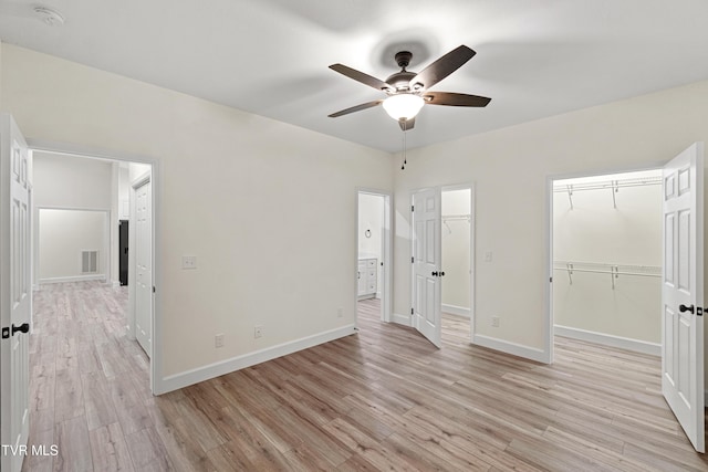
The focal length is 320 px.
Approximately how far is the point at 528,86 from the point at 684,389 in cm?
266

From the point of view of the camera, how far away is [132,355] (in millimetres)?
3719

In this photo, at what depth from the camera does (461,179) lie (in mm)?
4266

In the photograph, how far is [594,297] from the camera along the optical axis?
167 inches

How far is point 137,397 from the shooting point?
278 centimetres

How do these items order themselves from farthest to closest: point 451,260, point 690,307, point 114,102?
point 451,260
point 114,102
point 690,307

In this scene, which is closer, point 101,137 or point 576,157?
point 101,137

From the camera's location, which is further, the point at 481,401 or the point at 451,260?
the point at 451,260

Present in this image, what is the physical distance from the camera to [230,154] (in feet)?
10.8

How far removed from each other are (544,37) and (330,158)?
2.72 meters

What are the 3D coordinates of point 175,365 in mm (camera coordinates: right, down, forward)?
(-1670, 1210, 2947)

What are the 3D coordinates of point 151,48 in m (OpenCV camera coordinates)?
(-1.44, -1.33, 2.23)

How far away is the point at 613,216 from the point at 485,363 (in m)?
2.62

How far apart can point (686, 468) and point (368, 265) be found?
536 centimetres

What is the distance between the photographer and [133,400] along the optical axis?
2.72 metres

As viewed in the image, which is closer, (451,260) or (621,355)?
(621,355)

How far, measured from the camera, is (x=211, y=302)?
3184 mm

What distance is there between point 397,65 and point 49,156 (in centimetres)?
983

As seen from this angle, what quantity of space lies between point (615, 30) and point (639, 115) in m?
1.45

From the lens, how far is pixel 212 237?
319 centimetres

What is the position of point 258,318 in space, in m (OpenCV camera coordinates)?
(-1.08, 0.94, 3.55)

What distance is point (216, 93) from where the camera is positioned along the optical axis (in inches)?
117

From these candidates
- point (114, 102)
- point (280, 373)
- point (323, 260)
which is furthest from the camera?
point (323, 260)
